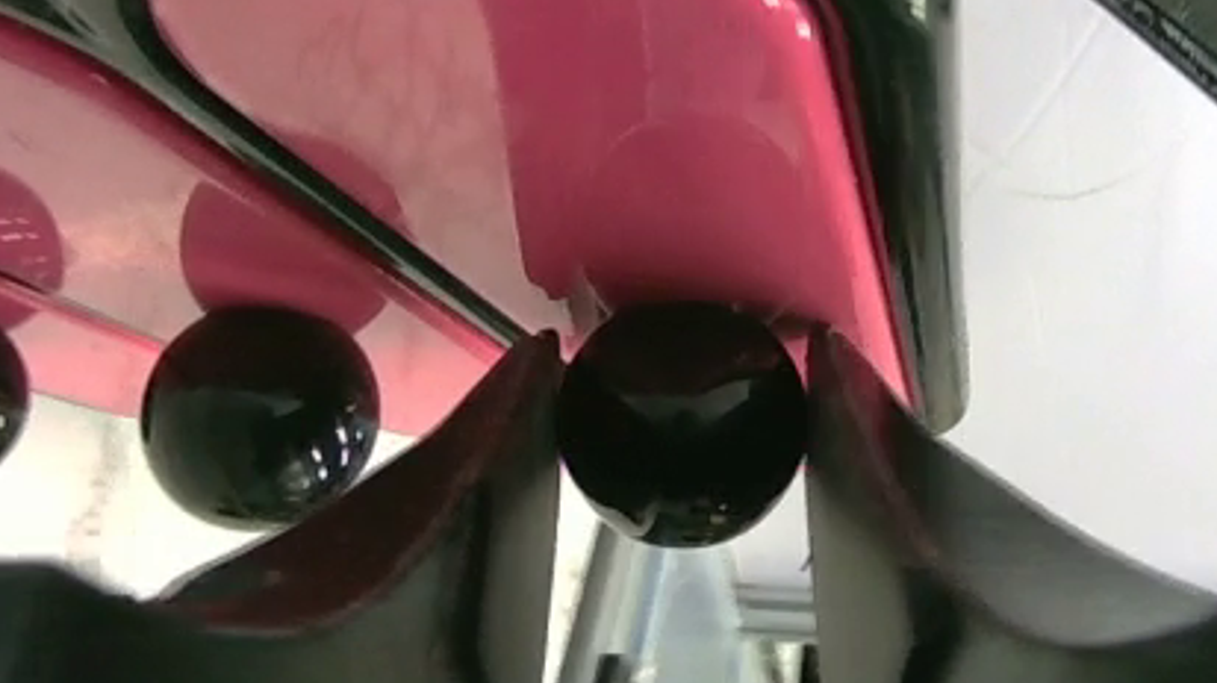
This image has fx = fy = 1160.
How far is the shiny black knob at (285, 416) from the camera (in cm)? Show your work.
Actual size ~ 2.9 cm
Edge pixels: (142, 416), (378, 416)
Size in the image = 378 - 142 = 236 px
Depth = focal length * actual size / size in the image = 1160 * 2.9 / 236 = 14.3 cm
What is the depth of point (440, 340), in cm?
15.9
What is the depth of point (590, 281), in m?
0.13
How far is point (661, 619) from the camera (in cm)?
68.5
